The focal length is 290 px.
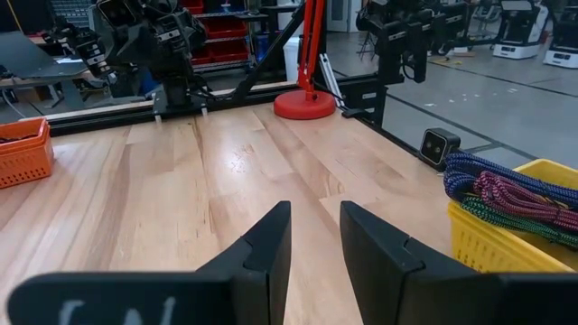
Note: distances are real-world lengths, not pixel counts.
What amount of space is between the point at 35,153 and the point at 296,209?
42.5 cm

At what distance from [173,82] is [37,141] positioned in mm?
300

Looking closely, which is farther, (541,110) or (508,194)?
(541,110)

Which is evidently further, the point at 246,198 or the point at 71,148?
the point at 71,148

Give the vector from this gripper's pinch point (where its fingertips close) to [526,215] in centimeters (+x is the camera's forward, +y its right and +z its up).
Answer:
(12.1, 17.7, -2.1)

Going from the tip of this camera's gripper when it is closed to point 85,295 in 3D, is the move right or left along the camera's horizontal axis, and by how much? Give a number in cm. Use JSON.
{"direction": "left", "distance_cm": 3.5}

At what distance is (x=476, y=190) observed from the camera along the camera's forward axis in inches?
9.34

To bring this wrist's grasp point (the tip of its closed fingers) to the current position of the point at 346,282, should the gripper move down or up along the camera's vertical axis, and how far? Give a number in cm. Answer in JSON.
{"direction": "down", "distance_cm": 9.5}

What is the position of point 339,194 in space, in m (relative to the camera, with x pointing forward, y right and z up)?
(0.405, 0.066, -0.041)

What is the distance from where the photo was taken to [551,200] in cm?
24.4

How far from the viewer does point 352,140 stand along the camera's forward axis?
21.70 inches

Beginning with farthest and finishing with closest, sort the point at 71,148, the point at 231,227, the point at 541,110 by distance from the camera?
1. the point at 541,110
2. the point at 71,148
3. the point at 231,227

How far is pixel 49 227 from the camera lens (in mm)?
369

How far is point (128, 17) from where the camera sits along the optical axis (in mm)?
489

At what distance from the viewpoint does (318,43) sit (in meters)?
0.61

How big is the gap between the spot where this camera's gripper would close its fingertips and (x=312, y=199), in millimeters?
292

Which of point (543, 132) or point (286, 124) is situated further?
point (543, 132)

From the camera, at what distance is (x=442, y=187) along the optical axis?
0.41 metres

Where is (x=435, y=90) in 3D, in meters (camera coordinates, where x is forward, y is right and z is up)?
(3.496, 1.735, 0.896)

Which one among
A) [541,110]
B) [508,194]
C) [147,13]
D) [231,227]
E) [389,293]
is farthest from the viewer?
[541,110]

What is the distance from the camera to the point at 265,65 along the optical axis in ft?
2.38

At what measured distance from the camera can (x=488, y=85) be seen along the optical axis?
3579mm

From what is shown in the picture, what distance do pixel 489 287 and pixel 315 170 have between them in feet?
1.41

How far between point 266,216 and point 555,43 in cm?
529.3

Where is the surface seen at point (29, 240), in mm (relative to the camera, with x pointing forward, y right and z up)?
(351, -318, -92)

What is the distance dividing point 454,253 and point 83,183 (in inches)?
20.66

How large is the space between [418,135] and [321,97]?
2.01 m
